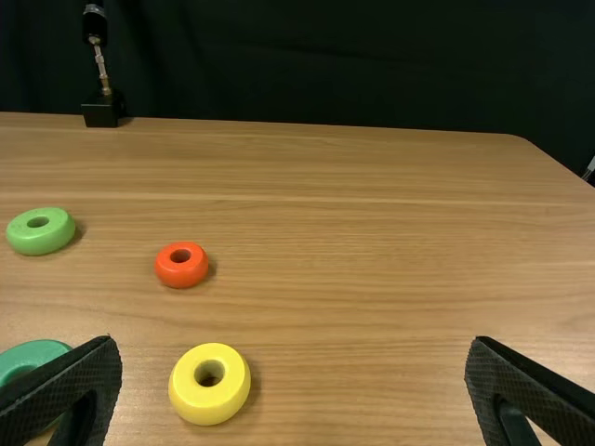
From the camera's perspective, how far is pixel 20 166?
0.435 metres

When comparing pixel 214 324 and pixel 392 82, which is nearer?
pixel 214 324

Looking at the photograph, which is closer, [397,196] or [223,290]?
[223,290]

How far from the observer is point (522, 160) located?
0.554 m

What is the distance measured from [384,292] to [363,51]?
1.645 ft

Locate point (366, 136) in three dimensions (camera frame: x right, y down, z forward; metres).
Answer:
(0.122, -0.144, 0.587)

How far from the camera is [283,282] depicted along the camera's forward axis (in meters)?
0.310

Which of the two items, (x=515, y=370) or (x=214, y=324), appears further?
(x=214, y=324)

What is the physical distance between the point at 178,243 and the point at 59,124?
37.9cm

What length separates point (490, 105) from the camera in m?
0.694

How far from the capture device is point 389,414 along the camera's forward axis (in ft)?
0.737

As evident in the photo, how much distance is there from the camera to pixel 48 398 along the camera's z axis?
7.0 centimetres

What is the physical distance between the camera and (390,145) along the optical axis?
56.3 cm

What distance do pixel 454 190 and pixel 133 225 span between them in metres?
0.382

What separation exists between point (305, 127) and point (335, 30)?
0.627ft

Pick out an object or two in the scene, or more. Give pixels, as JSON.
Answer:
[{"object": "orange ring", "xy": [181, 275]}]

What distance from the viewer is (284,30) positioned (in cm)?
62.8

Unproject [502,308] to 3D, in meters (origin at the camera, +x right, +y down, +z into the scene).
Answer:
(0.180, 0.071, 0.305)
